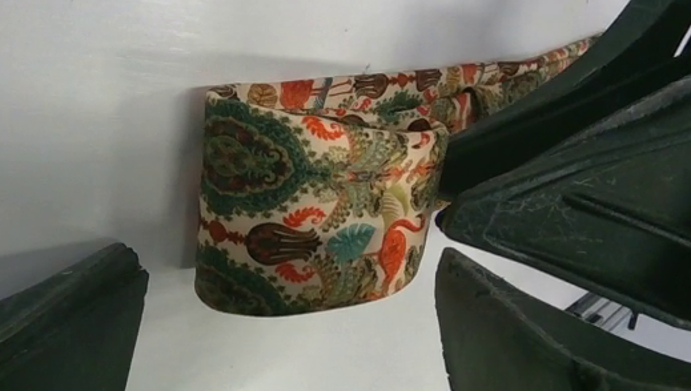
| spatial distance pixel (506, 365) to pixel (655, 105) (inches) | 4.3 |
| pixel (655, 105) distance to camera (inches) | 6.6 |
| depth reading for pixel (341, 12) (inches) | 7.5 |
